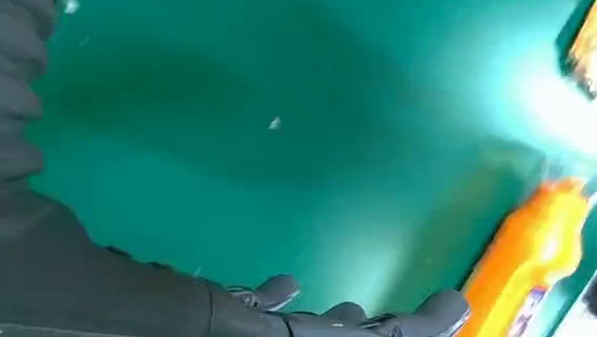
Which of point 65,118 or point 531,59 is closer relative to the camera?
point 65,118

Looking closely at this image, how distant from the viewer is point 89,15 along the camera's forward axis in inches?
7.11

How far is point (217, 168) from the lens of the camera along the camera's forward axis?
0.235 meters

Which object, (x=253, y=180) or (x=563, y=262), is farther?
(x=563, y=262)

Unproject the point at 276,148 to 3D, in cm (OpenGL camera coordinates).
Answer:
(-1.1, 1.0, -25.1)

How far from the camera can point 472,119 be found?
1.101 ft

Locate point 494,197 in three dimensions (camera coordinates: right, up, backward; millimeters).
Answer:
(183, -27, -404)

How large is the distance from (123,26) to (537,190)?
1.218ft

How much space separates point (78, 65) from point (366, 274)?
240mm

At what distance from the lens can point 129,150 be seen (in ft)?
0.684

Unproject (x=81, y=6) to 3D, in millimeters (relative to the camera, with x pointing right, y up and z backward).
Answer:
(-78, 58, -178)

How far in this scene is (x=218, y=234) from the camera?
253mm

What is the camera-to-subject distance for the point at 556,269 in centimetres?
37.4

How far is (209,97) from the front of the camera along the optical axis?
21.8cm

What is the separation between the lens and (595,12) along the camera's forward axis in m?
0.362

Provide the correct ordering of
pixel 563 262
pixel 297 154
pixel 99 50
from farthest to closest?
1. pixel 563 262
2. pixel 297 154
3. pixel 99 50

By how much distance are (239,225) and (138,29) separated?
4.46 inches

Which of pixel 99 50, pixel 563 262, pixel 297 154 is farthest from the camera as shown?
pixel 563 262

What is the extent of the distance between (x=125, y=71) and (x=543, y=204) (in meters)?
0.358

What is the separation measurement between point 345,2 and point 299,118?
0.210 feet

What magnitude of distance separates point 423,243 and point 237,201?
0.608 ft

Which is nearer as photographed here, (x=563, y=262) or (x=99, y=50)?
(x=99, y=50)

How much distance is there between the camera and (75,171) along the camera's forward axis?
200 mm
